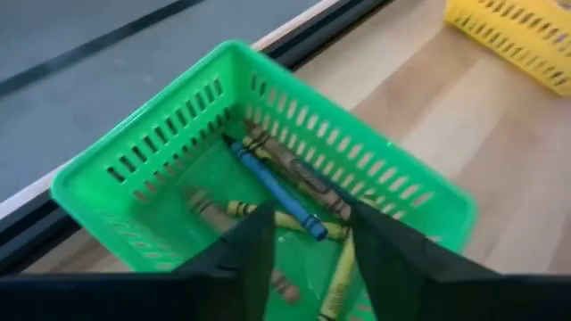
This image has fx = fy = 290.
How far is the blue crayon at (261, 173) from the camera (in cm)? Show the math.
Real size ≈ 8.7 cm
Edge pixels: (222, 134), (325, 238)
Size in the image = √((325 − 222)² + (238 − 134)²) = 146 px
Distance = focal length × real size ÷ size in the image = 290 × 8.7 ÷ 146 = 17.3 cm
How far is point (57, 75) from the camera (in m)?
0.740
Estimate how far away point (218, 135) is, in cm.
17.9
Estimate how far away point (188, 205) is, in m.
0.164
